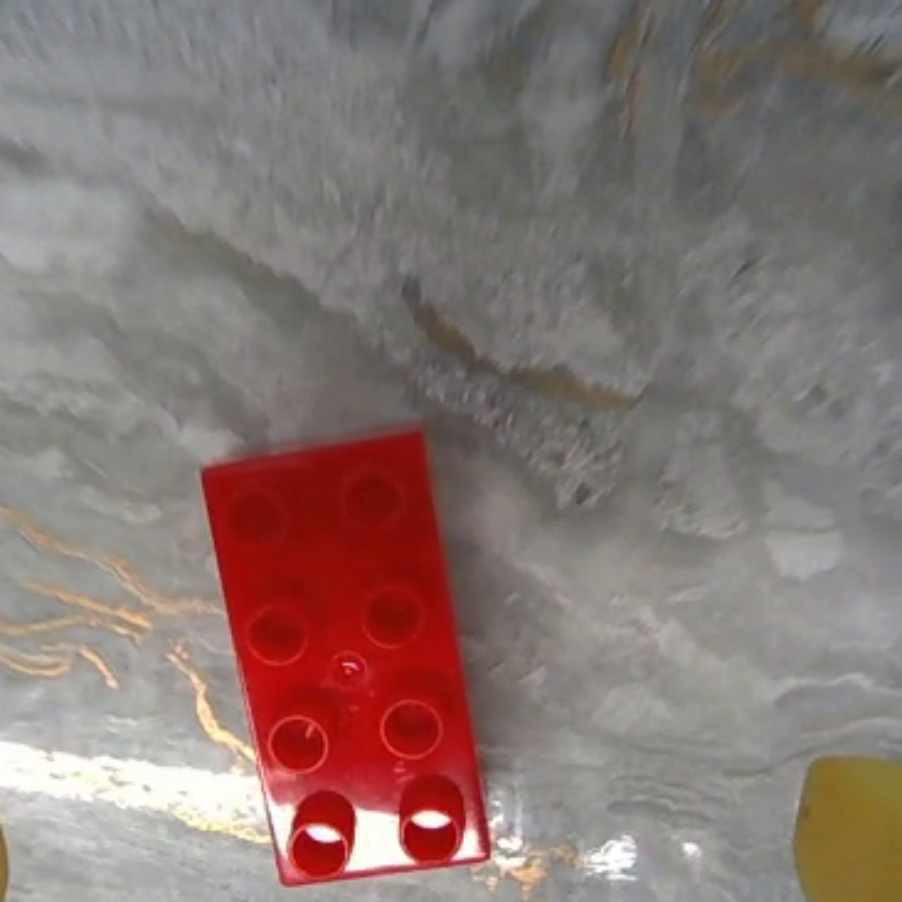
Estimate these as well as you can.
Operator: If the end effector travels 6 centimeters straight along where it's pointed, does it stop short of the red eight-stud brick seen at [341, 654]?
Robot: No
